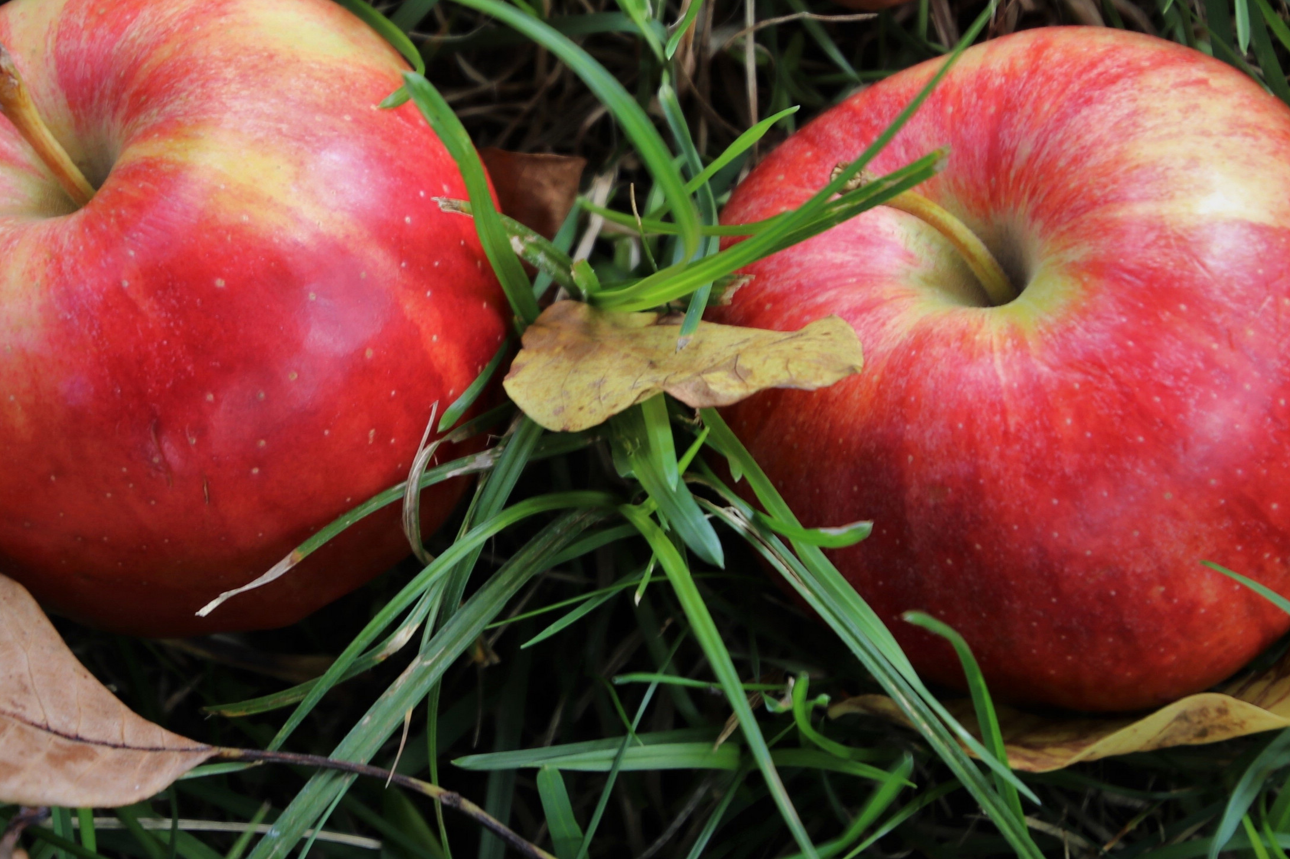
range to the red apple at (1093, 369) = 17.5 centimetres
